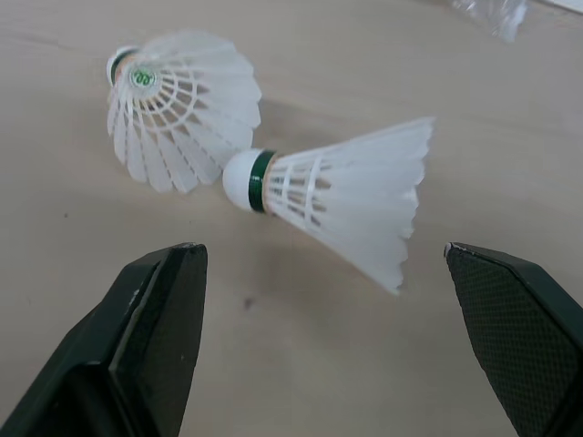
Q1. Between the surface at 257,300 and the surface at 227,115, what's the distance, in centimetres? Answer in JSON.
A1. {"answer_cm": 8.2}

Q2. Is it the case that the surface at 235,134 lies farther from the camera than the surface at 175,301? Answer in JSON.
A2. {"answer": true}

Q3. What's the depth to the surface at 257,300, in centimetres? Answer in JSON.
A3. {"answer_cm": 12.5}

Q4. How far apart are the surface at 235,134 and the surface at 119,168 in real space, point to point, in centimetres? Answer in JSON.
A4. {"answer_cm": 5.4}

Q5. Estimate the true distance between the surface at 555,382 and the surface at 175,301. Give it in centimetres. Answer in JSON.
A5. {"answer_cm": 7.0}

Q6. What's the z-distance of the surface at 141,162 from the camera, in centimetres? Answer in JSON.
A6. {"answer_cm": 15.8}

